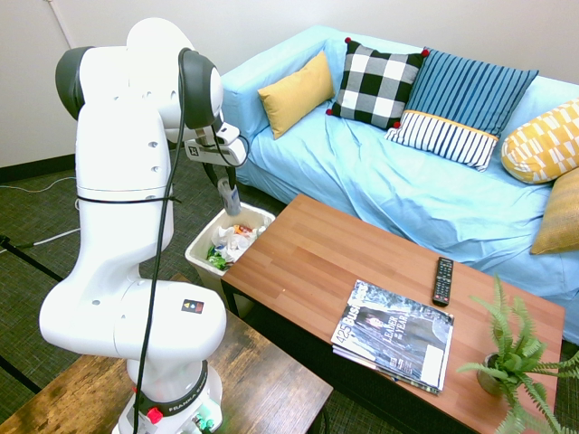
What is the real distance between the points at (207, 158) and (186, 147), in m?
0.074
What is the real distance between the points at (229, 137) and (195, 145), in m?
0.138
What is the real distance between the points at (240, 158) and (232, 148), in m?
0.041
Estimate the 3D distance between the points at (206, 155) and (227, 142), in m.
0.116
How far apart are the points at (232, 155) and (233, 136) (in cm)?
5.4
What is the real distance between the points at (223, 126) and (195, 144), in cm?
11.0
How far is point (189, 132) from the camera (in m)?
0.868
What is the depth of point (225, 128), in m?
0.988
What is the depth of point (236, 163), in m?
1.018
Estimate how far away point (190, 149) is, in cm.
106.9
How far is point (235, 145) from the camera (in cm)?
99.2
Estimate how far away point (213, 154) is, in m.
1.037
